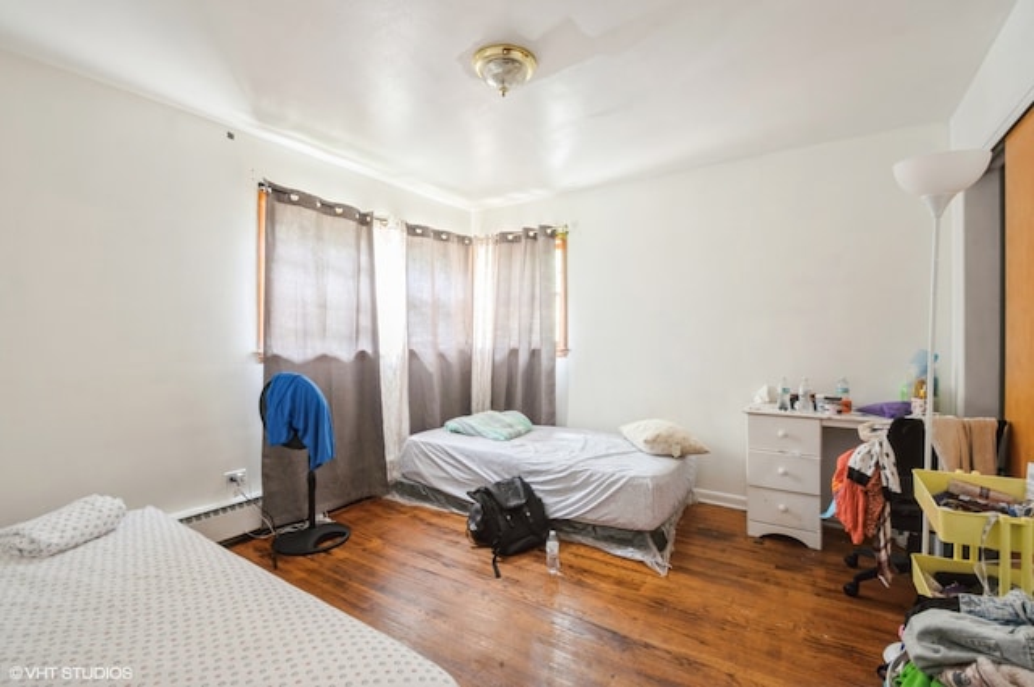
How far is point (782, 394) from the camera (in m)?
3.023
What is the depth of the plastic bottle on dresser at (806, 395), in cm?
299.6
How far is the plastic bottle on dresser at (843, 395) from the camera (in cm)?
299.6
